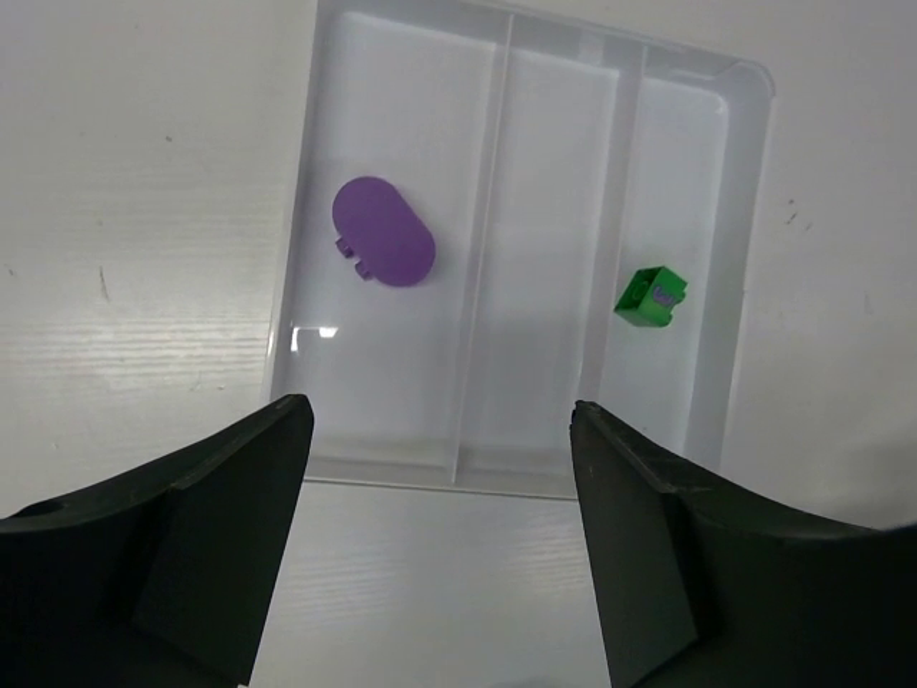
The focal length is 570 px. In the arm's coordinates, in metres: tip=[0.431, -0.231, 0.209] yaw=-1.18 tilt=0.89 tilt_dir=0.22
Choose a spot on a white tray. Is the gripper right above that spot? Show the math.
White tray: pixel (568, 158)
Going straight down, the gripper lands at: (385, 375)
Gap right in the image: about 0.109 m
Gap up in the image: about 0.133 m
Image right, in the arm's axes = (cos(yaw), sin(yaw)) = (cos(-1.18), sin(-1.18)) = (0.381, -0.925)
Image up, in the arm's axes = (-sin(yaw), cos(yaw)) = (0.925, 0.381)
Move = gap right * image right + gap up * image up = 0.109 * (0.381, -0.925) + 0.133 * (0.925, 0.381) = (0.165, -0.050) m
Goal = tip + move = (0.431, -0.231) + (0.165, -0.050) = (0.596, -0.281) m
Length of the move = sqrt(0.165^2 + (-0.050)^2) = 0.172 m
Lined up (within 0.02 m)? 0.172 >= 0.02, so no
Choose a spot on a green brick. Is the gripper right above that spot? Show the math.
Green brick: pixel (654, 293)
Going straight down, the gripper lands at: (385, 375)
Gap right in the image: about 0.150 m
Gap up in the image: about 0.049 m
Image right, in the arm's axes = (cos(yaw), sin(yaw)) = (cos(-1.18), sin(-1.18)) = (0.381, -0.925)
Image up, in the arm's axes = (-sin(yaw), cos(yaw)) = (0.925, 0.381)
Move = gap right * image right + gap up * image up = 0.150 * (0.381, -0.925) + 0.049 * (0.925, 0.381) = (0.102, -0.120) m
Goal = tip + move = (0.431, -0.231) + (0.102, -0.120) = (0.533, -0.351) m
Length of the move = sqrt(0.102^2 + (-0.120)^2) = 0.157 m
Lined up (within 0.02 m)? 0.157 >= 0.02, so no
